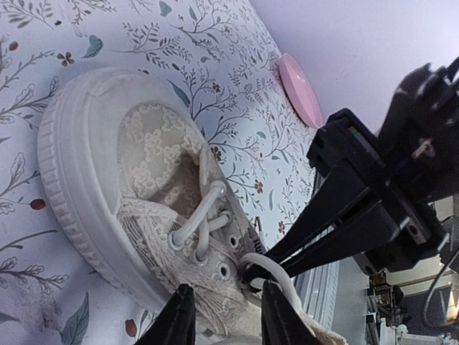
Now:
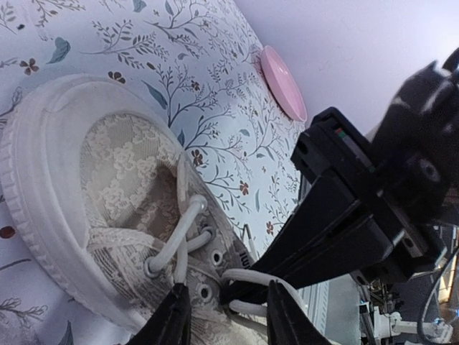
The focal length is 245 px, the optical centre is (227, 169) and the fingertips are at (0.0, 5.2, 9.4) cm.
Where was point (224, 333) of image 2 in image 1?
[239, 311]
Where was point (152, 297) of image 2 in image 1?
[173, 268]
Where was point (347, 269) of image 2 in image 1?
[357, 250]
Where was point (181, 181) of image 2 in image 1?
[203, 167]
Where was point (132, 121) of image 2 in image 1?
[162, 111]
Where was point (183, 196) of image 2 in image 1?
[205, 181]
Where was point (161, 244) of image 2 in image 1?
[184, 220]
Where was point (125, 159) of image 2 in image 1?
[154, 144]
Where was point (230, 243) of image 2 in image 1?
[245, 230]
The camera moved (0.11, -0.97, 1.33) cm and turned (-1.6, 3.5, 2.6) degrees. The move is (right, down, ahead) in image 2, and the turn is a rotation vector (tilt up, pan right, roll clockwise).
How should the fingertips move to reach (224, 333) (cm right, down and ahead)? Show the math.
Same point in image 1: (239, 311)
Lens distortion: too large to triangulate
Depth: about 9.8 cm
Right of the camera: about -0.2 cm
Down from the camera: about 7.7 cm
Offset = (right, down, depth) - fingertips = (-0.2, 7.7, 9.8) - (0.0, 5.2, 9.4) = (-0.2, 2.5, 0.4) cm
Between the fingers? no
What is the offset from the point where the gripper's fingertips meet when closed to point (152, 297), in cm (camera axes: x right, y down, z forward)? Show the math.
Same point in image 1: (173, 268)
Lens distortion: too large to triangulate
Depth: about 8.2 cm
Right of the camera: about -2.9 cm
Down from the camera: about 4.9 cm
Offset = (right, down, depth) - fingertips = (-2.9, 4.9, 8.2) - (0.0, 5.2, 9.4) = (-2.9, -0.3, -1.2) cm
Between the fingers? maybe
